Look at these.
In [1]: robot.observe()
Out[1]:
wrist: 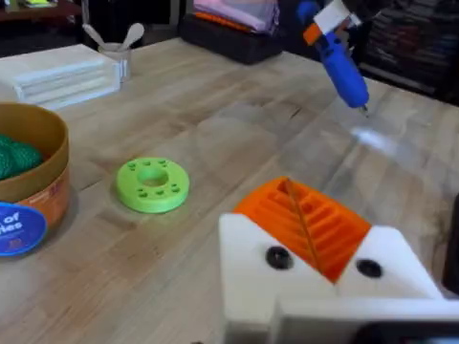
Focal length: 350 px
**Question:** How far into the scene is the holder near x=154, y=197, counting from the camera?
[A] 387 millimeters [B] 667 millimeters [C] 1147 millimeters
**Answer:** A

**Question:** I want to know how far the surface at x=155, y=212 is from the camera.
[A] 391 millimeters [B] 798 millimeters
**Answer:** A

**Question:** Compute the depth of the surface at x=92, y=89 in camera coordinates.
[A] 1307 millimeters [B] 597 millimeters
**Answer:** B

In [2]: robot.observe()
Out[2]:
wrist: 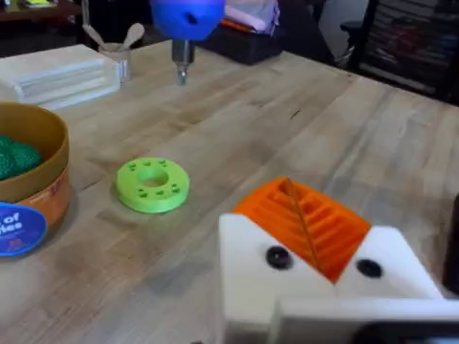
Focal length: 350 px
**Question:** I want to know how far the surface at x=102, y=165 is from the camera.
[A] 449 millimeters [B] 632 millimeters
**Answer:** A

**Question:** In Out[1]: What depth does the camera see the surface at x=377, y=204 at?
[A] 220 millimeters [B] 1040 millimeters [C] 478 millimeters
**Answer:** C

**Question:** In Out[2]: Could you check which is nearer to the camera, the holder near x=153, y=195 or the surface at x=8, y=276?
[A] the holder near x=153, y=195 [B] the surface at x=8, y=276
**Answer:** B

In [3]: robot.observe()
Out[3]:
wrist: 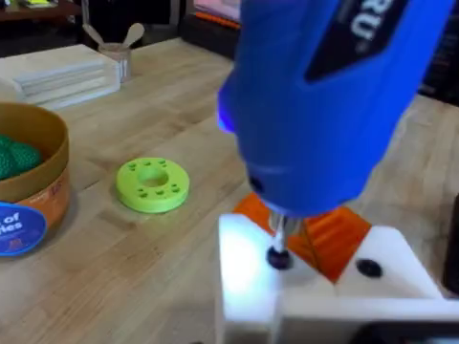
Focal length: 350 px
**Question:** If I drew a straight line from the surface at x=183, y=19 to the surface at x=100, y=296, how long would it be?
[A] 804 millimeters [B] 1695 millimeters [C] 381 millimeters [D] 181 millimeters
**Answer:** A

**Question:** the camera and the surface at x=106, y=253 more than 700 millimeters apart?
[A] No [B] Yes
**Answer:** A

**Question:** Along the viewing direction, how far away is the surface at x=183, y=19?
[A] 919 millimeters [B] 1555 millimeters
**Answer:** A

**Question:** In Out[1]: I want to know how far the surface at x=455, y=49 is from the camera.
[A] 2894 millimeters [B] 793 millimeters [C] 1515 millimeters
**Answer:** C

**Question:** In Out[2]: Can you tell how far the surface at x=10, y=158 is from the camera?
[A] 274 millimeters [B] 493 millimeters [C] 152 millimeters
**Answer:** A

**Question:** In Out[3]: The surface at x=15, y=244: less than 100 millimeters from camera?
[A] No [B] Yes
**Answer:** A

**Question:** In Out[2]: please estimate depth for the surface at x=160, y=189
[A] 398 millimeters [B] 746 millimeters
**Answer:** A

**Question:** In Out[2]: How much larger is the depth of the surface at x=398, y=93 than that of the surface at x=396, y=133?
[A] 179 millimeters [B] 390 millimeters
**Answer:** A

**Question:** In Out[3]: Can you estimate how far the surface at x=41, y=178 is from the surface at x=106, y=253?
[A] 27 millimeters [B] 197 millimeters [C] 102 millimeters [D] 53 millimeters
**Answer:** C

